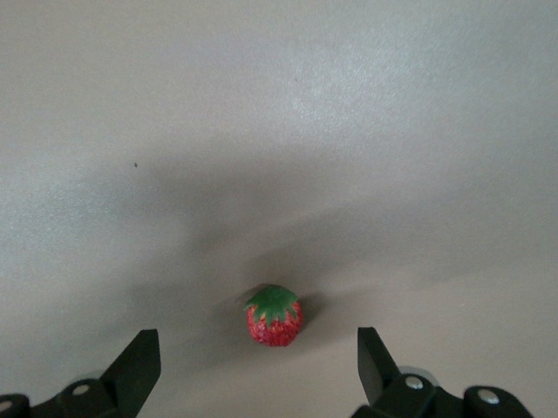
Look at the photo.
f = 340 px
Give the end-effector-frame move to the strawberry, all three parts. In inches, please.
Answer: Right 0.3 inches, up 0.0 inches, forward 0.8 inches
